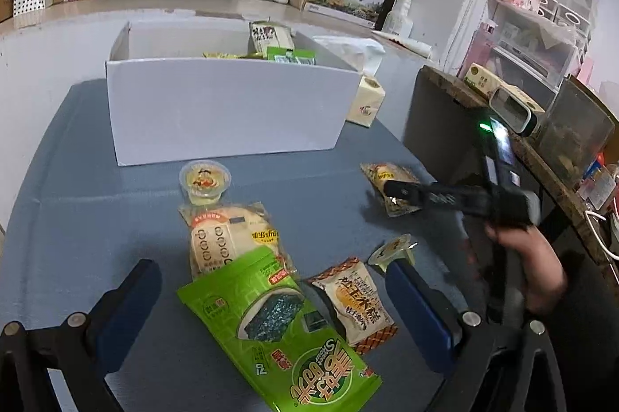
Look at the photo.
> Mirror this picture across its horizontal midline: is the jelly cup now right or left of centre?
left
> For someone facing the lens head-on, which arm, right or left, could reach the jelly cup without crossing their body?
right
